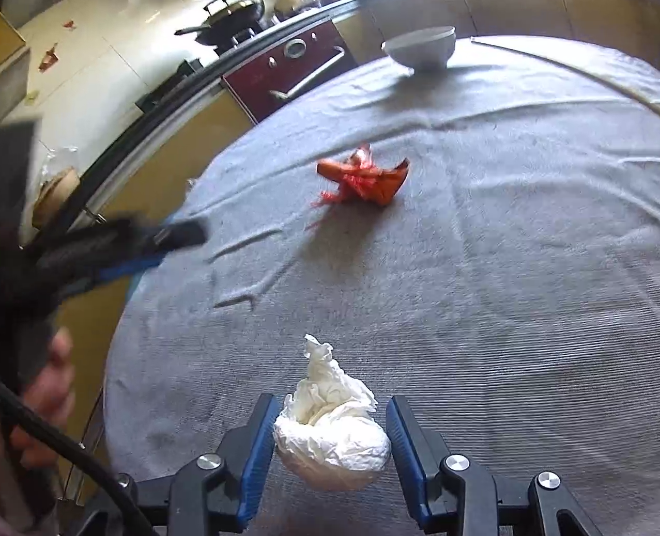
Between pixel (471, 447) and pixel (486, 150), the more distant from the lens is pixel (486, 150).
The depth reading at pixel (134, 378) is 10.1 inches.
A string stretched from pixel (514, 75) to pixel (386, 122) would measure 7.4 inches.
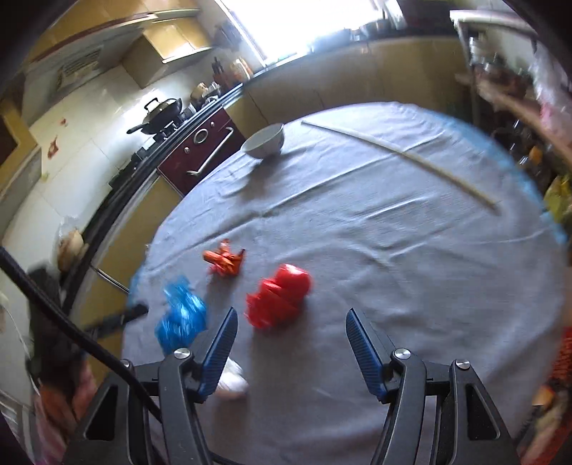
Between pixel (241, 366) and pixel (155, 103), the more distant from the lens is pixel (155, 103).
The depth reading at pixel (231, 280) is 12.5 inches.
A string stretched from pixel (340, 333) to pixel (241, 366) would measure 4.8 inches.
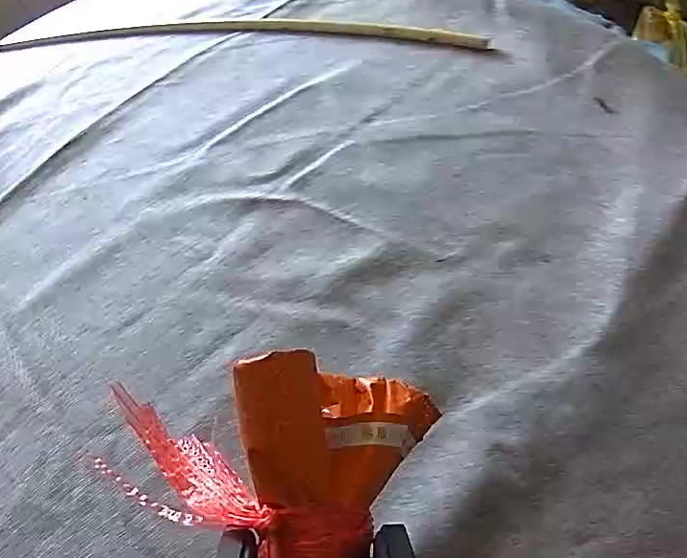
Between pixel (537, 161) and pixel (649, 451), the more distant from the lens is pixel (537, 161).
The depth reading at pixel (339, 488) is 4.5 inches.
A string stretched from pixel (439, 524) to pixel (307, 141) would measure 8.4 inches.
